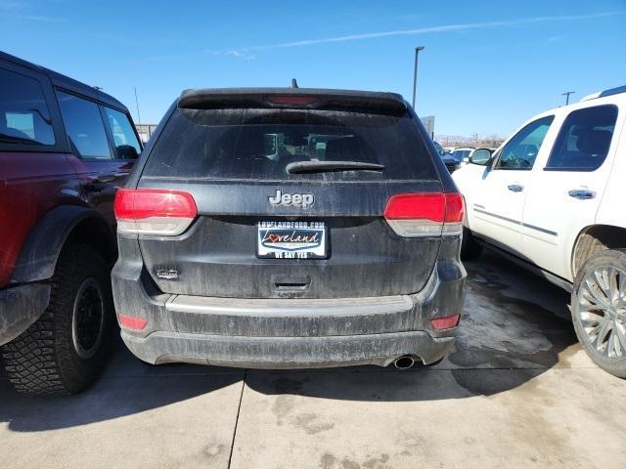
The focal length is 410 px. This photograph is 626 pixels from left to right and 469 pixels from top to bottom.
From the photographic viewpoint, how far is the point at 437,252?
2082 millimetres

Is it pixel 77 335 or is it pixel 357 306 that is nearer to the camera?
pixel 357 306

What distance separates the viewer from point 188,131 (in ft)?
7.07

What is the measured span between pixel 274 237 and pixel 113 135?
2981 mm

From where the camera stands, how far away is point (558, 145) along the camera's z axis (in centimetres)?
371

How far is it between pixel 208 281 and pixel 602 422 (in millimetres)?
2419

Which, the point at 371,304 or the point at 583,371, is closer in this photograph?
the point at 371,304

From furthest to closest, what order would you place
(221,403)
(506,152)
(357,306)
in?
(506,152) → (221,403) → (357,306)

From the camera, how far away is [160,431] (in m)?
2.28

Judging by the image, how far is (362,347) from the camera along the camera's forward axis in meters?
2.00

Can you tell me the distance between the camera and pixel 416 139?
7.24 feet

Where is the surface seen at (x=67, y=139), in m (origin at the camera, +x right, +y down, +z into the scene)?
(-1.76, -0.68, 2.92)

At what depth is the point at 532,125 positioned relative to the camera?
14.2 ft

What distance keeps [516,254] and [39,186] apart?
13.3 feet

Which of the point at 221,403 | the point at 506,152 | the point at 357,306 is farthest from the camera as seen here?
the point at 506,152

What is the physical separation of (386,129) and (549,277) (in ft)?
8.02

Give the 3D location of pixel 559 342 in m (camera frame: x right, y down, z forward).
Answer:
(2.06, 0.90, 3.41)

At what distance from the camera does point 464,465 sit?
206cm

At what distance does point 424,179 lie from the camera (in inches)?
81.7

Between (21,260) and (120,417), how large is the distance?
3.47 feet

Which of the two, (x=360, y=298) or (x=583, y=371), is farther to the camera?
(x=583, y=371)

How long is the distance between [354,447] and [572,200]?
2548 mm

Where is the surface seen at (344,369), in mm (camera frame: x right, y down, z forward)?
(228, 970, 2928)
